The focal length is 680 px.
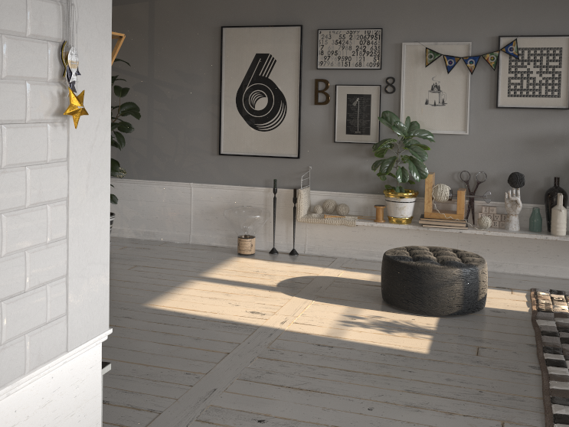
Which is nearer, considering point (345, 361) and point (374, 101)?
point (345, 361)

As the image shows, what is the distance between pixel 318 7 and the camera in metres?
6.03

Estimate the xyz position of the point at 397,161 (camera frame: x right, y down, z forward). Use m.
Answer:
(0.97, -0.44, 5.80)

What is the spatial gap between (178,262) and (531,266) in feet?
9.82

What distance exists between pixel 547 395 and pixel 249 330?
1.72 meters

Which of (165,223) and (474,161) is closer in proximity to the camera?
(474,161)

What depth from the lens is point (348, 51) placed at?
599 cm

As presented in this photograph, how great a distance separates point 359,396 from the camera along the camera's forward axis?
3351mm

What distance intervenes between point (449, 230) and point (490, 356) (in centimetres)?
188

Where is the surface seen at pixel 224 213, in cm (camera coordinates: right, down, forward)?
(-55, -1, 621)

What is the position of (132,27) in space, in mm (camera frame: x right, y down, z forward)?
(-1525, -1867, 6635)

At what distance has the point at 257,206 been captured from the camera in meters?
6.33

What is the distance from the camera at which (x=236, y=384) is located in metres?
3.45

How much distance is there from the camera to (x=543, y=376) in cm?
362

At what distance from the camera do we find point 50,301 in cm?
206

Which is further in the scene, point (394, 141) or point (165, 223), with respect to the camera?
point (165, 223)

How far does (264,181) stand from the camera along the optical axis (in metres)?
6.44

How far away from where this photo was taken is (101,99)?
7.26 ft

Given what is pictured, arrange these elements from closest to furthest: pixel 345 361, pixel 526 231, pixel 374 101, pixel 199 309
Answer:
pixel 345 361 < pixel 199 309 < pixel 526 231 < pixel 374 101

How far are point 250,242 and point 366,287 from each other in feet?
4.46

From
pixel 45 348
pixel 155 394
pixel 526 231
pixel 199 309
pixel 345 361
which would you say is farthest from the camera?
pixel 526 231

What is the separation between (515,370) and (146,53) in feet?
15.1

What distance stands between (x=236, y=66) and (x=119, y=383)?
3672mm
